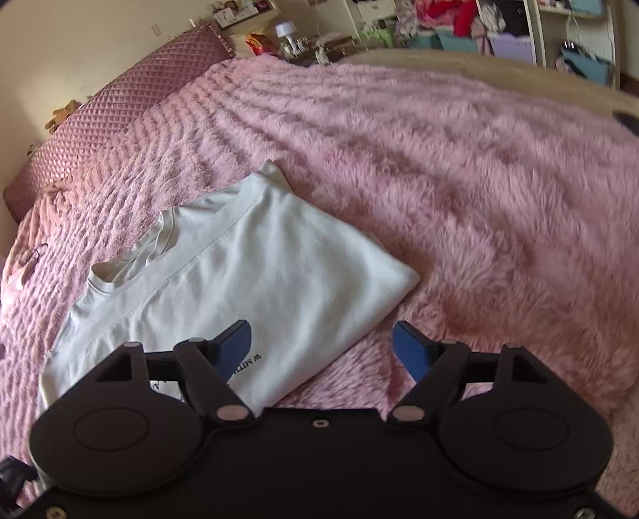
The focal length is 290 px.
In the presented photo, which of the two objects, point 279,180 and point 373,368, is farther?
point 279,180

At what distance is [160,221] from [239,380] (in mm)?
325

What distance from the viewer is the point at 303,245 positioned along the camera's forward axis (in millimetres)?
237

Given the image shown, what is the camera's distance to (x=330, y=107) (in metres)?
0.433

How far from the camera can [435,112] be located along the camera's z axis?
29.8 cm

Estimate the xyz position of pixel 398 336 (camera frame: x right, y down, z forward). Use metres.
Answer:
(0.033, 0.033, 0.119)

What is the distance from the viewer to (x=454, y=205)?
0.211 m

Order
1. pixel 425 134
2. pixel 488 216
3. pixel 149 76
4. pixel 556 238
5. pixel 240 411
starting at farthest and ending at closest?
1. pixel 149 76
2. pixel 425 134
3. pixel 488 216
4. pixel 556 238
5. pixel 240 411

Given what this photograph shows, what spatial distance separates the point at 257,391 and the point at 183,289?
139 mm

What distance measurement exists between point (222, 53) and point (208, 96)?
581 millimetres

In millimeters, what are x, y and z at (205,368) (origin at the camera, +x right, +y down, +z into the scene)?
(-32, 30, 74)

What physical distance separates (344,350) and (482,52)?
6.367 feet

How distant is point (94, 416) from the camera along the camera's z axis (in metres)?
0.043

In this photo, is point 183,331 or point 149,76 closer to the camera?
point 183,331

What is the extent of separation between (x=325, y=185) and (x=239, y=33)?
78.50 inches

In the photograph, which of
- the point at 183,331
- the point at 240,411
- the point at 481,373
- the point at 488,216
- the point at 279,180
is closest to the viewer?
the point at 240,411

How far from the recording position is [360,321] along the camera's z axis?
18.1 centimetres

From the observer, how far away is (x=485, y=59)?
0.618 metres

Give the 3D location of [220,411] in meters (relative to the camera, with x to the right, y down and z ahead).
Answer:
(-0.022, 0.033, 0.056)

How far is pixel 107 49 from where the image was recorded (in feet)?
4.314

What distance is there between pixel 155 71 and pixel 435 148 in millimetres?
2015

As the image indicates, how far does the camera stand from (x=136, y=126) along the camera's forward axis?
1384mm

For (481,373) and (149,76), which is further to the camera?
(149,76)
